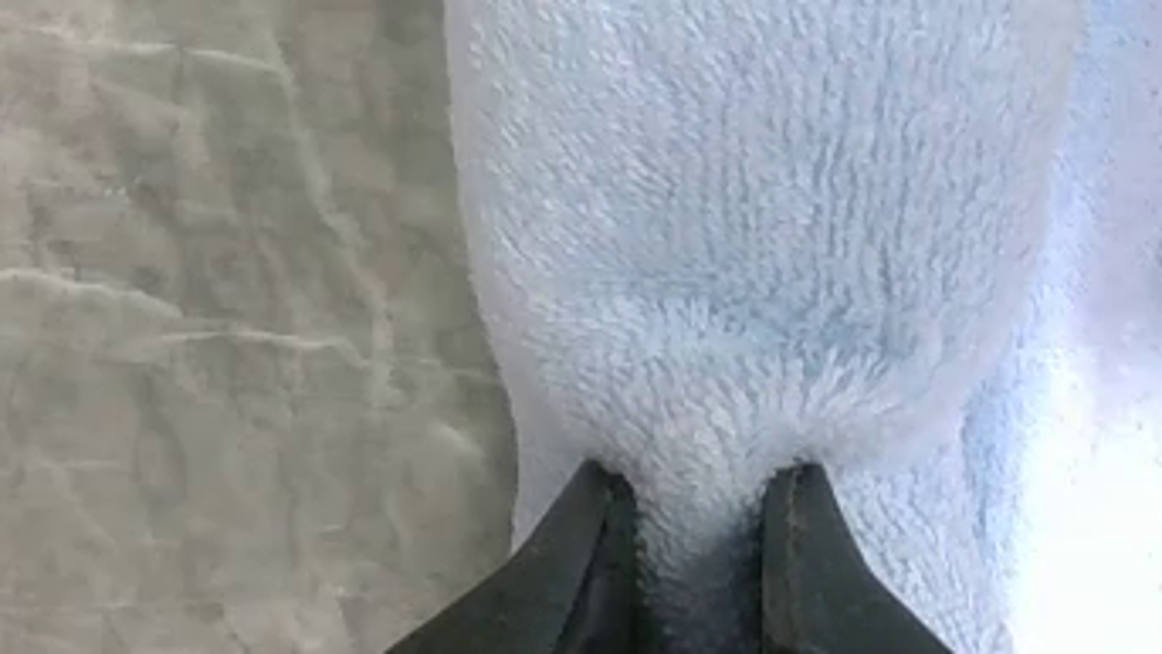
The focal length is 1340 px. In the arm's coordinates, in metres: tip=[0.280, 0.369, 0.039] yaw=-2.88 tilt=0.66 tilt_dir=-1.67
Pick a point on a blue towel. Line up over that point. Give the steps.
Blue towel: at (841, 171)
Going straight down, the gripper lands at: (704, 479)
Offset right in the image ≈ 0.014 m
Offset up in the image ≈ 0.036 m
Image right, in the arm's axes = (cos(yaw), sin(yaw)) = (cos(-2.88), sin(-2.88)) = (-0.966, -0.259)
Image up, in the arm's axes = (-sin(yaw), cos(yaw)) = (0.259, -0.966)
Move = offset right * image right + offset up * image up = 0.014 * (-0.966, -0.259) + 0.036 * (0.259, -0.966) = (-0.004, -0.038) m
New position = tip + move = (0.280, 0.369) + (-0.004, -0.038) = (0.276, 0.331) m
Distance to move = sqrt((-0.004)^2 + (-0.038)^2) = 0.038 m
Lined up already (within 0.02 m)? 0.038 >= 0.02, so no
